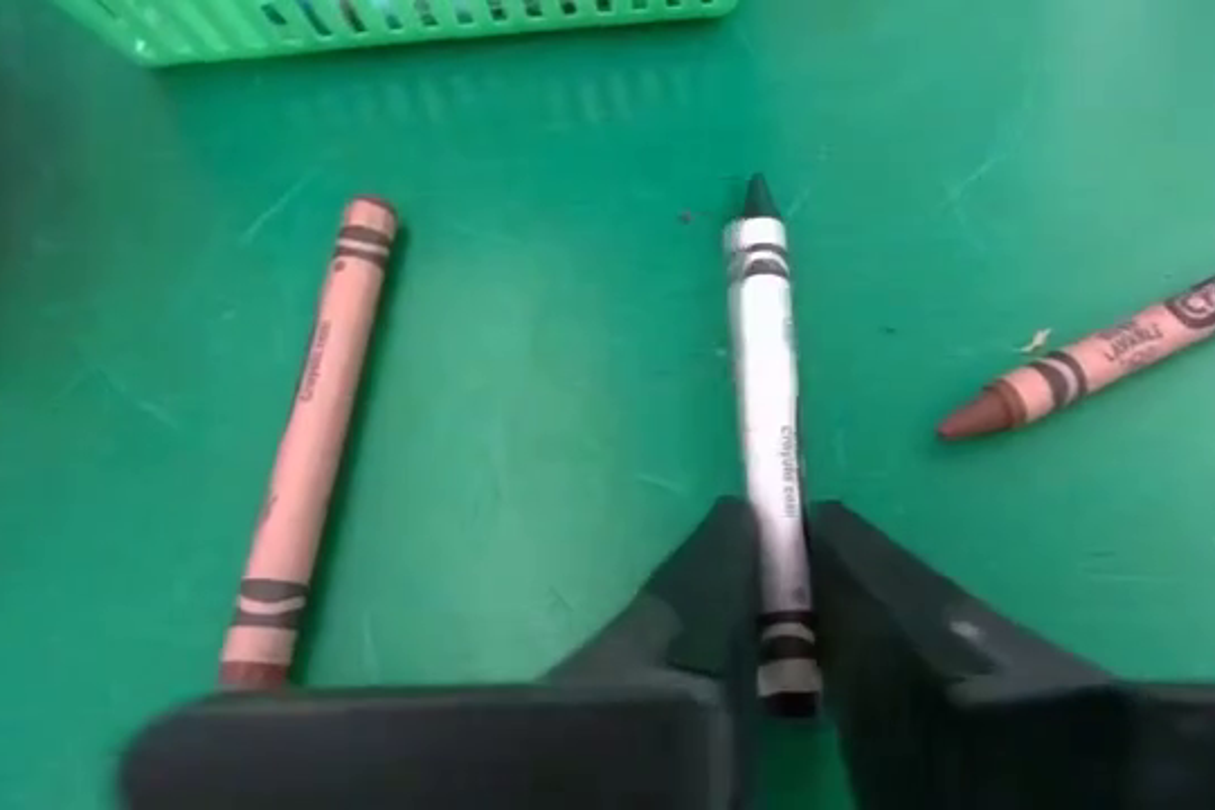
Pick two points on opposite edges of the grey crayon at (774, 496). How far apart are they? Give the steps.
Physical size ≈ 8.7 cm
Edges: (751, 181), (791, 715)
Size in pixels = √((791 − 751)² + (715 − 181)²) = 535 px
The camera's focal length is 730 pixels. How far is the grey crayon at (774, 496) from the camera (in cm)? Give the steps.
Distance = focal length × physical size / size in pixels = 730 × 8.7 / 535 = 11.9 cm
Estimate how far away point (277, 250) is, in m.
0.132
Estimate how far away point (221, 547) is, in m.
0.114
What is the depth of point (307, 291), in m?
0.129
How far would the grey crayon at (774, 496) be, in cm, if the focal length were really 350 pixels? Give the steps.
Distance = focal length × physical size / size in pixels = 350 × 8.7 / 535 = 5.7 cm
